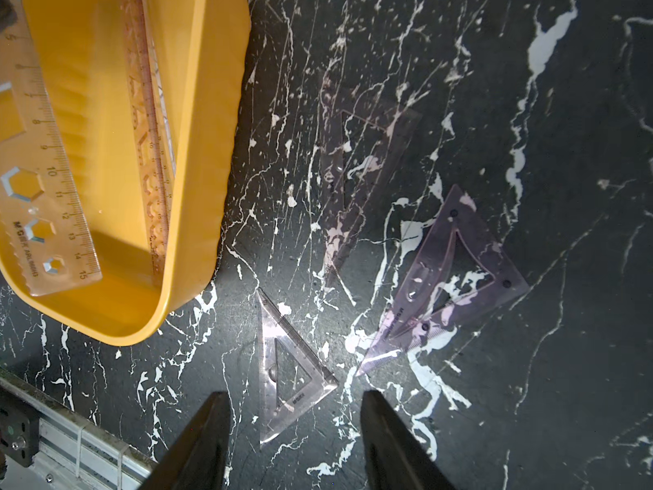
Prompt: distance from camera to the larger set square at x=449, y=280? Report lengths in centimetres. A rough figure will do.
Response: 18

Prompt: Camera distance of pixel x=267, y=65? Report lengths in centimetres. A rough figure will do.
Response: 19

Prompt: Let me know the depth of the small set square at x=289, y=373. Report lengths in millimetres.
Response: 206

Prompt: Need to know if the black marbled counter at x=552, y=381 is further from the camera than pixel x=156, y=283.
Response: Nope.

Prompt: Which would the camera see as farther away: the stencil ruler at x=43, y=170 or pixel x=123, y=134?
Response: pixel x=123, y=134

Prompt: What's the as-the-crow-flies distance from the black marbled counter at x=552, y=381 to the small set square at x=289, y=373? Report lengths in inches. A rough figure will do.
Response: 6

